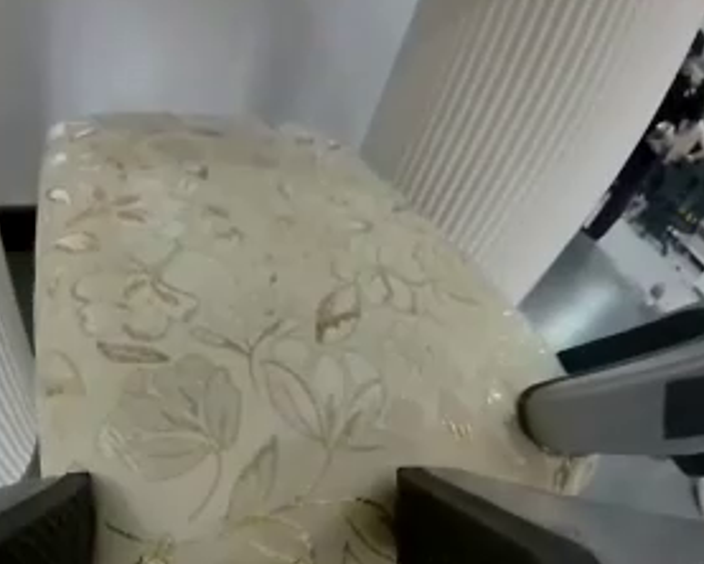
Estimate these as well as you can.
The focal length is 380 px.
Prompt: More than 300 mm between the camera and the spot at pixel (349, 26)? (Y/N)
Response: Y.

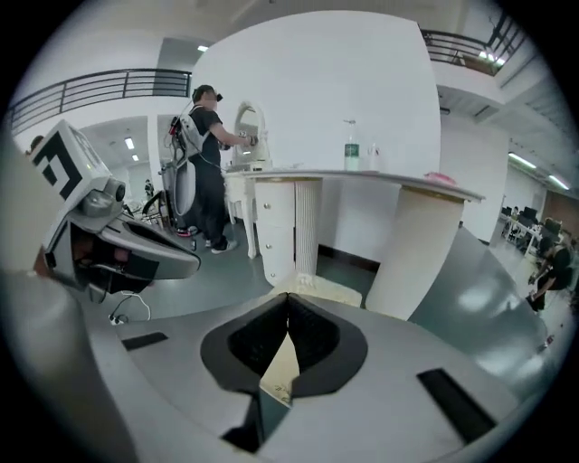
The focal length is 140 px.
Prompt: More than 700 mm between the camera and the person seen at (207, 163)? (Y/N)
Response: Y.

